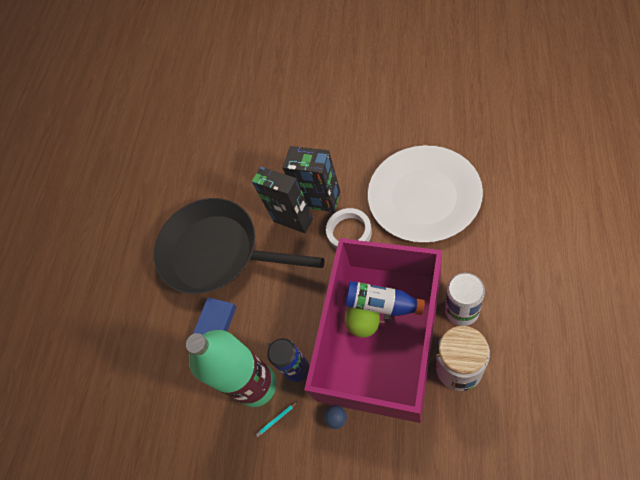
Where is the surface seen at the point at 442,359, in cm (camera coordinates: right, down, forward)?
(20.4, 19.9, 87.3)

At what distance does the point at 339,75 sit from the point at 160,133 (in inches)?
19.86

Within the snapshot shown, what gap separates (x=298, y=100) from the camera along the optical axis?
1376 millimetres

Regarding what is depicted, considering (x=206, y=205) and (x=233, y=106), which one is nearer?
(x=206, y=205)

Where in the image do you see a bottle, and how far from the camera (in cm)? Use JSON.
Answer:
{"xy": [382, 300], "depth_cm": 97.4}

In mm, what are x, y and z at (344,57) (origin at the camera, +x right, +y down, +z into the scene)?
(66, -492, 1414)

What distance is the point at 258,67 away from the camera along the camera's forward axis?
1456 millimetres

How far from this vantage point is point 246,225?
120.8 cm

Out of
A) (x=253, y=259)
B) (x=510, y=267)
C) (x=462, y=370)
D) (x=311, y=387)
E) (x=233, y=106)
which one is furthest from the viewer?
(x=233, y=106)

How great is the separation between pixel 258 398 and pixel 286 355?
124 mm

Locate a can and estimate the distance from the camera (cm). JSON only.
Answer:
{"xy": [464, 298], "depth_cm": 93.5}

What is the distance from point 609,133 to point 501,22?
423mm

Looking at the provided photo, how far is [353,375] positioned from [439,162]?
0.519 m

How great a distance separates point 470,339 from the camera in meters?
0.878

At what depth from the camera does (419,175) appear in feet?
3.946

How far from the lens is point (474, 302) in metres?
0.929

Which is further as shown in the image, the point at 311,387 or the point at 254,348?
the point at 254,348

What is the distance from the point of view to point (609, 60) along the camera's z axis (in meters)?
1.254

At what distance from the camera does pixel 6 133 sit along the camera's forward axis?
1522mm
